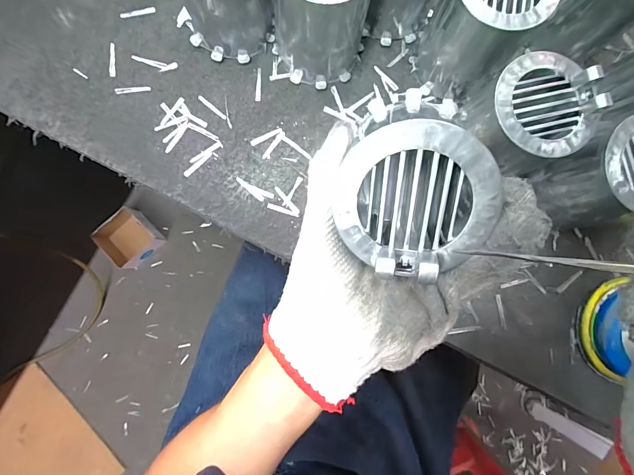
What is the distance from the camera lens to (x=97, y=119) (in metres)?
0.366

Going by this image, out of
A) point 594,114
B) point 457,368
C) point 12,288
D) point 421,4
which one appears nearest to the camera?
point 594,114

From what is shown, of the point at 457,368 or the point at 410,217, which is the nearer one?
the point at 410,217

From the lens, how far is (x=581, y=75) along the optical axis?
0.278 meters

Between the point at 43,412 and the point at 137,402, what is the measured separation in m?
0.284

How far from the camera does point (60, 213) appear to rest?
3.431ft

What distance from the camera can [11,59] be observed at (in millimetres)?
366

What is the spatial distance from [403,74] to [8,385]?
138.3cm

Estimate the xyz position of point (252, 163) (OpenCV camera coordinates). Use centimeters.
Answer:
(-6.9, -8.0, 37.4)

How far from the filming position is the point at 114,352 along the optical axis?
42.61 inches

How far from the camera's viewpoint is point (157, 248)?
1.098 m

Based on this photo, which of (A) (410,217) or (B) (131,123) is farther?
(B) (131,123)

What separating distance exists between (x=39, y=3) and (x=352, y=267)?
44.8 cm

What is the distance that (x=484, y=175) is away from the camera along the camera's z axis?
173mm

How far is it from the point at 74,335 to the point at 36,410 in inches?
9.91

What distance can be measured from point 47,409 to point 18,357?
0.181m

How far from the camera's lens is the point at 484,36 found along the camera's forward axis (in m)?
0.303

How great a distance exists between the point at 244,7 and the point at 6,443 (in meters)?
1.401

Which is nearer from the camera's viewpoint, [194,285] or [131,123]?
[131,123]

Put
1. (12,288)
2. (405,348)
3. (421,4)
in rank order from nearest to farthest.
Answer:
(405,348), (421,4), (12,288)

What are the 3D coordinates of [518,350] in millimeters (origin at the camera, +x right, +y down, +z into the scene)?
(219, 123, 377)

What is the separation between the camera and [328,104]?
0.384 meters

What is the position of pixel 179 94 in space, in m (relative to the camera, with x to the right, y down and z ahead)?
(-0.148, -0.155, 0.375)
